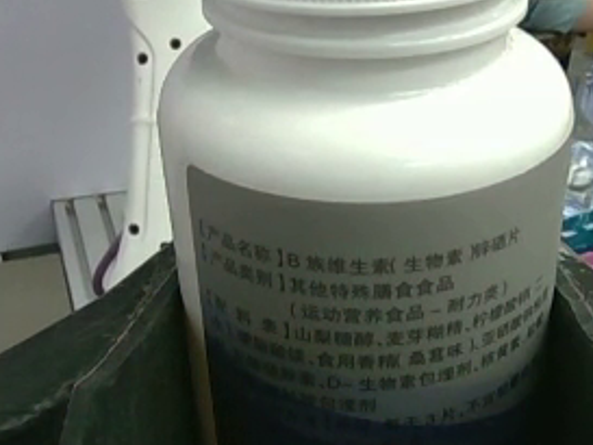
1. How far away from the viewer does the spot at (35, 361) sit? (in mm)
92
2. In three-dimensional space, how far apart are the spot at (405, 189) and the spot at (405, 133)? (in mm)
6
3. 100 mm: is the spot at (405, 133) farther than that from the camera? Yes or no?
No.
